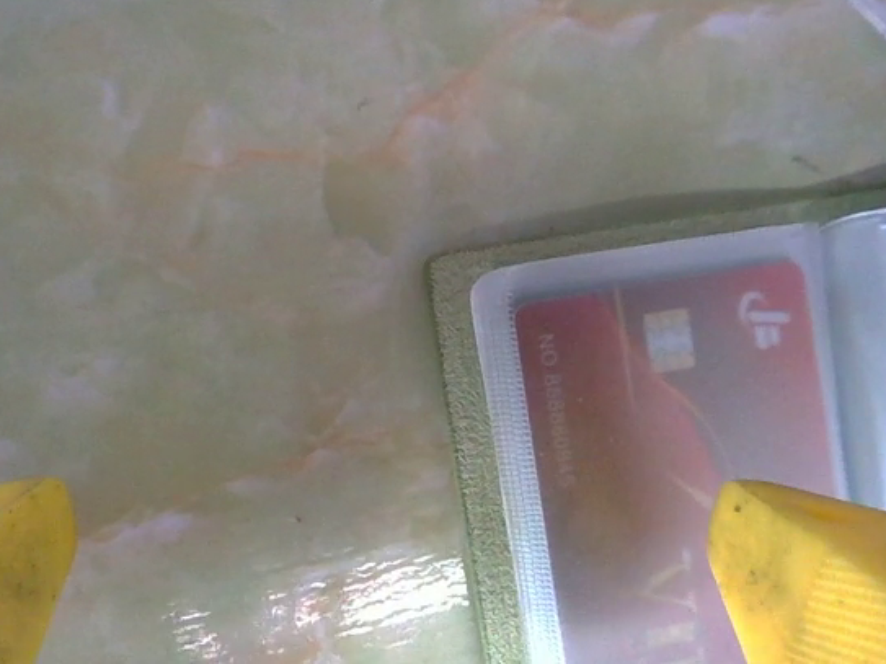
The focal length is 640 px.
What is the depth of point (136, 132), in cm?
12.1
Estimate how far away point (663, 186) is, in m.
0.128
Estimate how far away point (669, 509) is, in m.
0.115
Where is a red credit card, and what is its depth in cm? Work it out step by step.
Pixel: (673, 387)
Edges: (542, 494), (831, 450)
Apparent span = sqrt((831 - 542)^2 + (494 - 450)^2) = 292 px
Actual span: about 5.4 cm
Depth = focal length * actual span / apparent span = 640 * 5.4 / 292 = 11.8 cm
